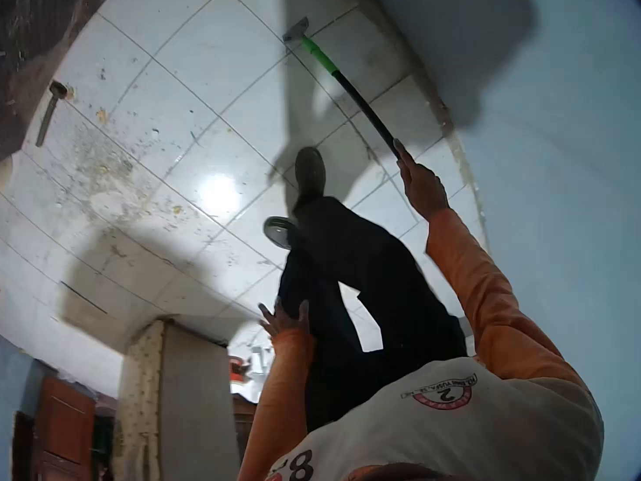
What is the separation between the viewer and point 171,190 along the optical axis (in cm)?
83.0

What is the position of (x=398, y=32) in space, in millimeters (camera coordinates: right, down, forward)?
(279, -697, 679)

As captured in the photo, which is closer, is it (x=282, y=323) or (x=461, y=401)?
(x=461, y=401)

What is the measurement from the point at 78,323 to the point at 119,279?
63.6 cm

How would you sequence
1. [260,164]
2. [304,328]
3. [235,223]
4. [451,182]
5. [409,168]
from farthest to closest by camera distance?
[451,182] > [235,223] > [260,164] > [304,328] > [409,168]

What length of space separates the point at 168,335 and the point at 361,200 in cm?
109.7

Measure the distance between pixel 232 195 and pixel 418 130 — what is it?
2.407 feet

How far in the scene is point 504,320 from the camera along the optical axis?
303 millimetres

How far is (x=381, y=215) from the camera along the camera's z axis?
1.062 metres

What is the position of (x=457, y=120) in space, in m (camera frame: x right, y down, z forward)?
(0.542, -0.462, 0.881)

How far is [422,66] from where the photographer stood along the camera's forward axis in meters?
0.752

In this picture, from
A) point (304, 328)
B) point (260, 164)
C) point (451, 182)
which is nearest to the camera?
point (304, 328)

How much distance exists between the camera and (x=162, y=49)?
54.0cm

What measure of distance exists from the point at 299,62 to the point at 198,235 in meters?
0.724

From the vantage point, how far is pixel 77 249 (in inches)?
32.19

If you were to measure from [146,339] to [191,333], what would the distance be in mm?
254

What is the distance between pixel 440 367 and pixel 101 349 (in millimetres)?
1933

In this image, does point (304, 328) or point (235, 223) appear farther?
point (235, 223)

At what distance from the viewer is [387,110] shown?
2.818ft

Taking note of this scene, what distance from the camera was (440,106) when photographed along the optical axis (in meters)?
0.856

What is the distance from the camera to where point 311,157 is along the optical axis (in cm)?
87.1

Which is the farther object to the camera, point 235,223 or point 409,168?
point 235,223

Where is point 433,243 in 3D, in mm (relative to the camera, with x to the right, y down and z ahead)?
(220, 7, 494)
